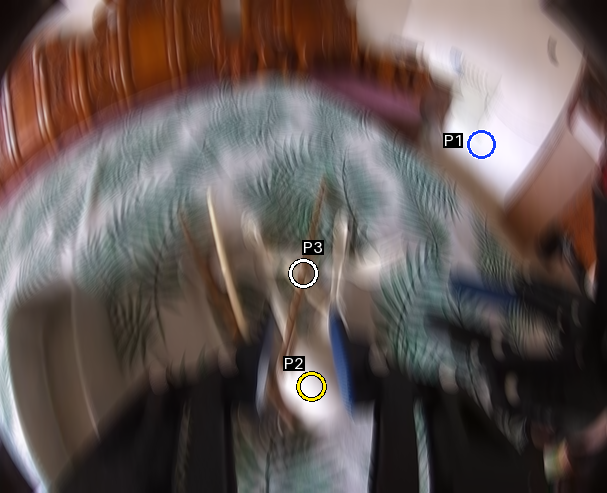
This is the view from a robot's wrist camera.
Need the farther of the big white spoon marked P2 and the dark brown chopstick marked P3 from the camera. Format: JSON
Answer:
{"estimate": "dark brown chopstick"}
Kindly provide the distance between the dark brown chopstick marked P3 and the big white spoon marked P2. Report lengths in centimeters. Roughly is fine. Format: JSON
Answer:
{"estimate_cm": 8}
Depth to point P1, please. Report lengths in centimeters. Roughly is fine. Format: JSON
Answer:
{"estimate_cm": 108}
